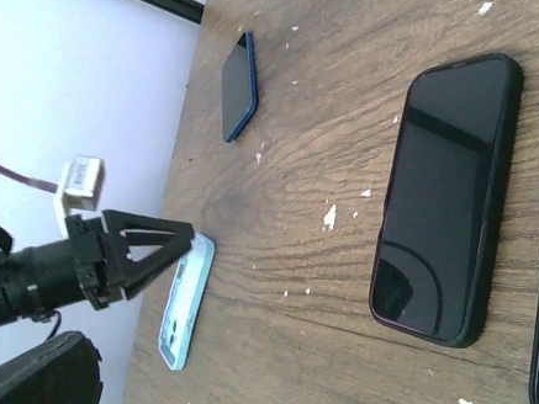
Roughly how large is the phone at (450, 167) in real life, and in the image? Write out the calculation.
Real size ≈ 14.9 cm
Endpoints: (422, 336), (468, 60)
Size in the image = √((468 − 422)² + (336 − 60)²) = 280 px
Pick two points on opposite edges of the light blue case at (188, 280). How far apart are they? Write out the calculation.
Real size ≈ 15.8 cm
Endpoints: (167, 364), (201, 234)
Size in the image = √((201 − 167)² + (364 − 234)²) = 134 px
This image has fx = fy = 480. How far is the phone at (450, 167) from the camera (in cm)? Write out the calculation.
Depth = focal length × real size / size in the image = 480 × 14.9 / 280 = 25.5 cm
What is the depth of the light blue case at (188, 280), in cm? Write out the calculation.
Depth = focal length × real size / size in the image = 480 × 15.8 / 134 = 56.6 cm
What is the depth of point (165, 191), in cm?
78.1
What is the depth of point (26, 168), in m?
0.741
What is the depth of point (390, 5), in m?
0.359
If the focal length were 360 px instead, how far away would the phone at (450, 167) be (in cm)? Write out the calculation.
Depth = focal length × real size / size in the image = 360 × 14.9 / 280 = 19.2 cm
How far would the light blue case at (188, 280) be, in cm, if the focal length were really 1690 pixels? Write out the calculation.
Depth = focal length × real size / size in the image = 1690 × 15.8 / 134 = 199.3 cm
